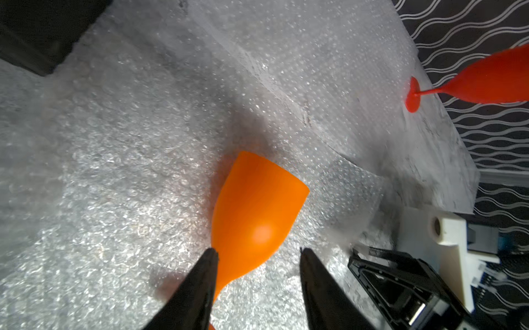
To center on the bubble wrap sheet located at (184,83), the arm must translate left.
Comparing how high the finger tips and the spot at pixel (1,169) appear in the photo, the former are lower.
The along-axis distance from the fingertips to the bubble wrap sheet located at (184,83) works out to 143 mm.
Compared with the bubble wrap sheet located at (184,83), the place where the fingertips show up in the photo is lower.
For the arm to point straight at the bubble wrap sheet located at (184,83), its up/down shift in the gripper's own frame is 65 mm up.
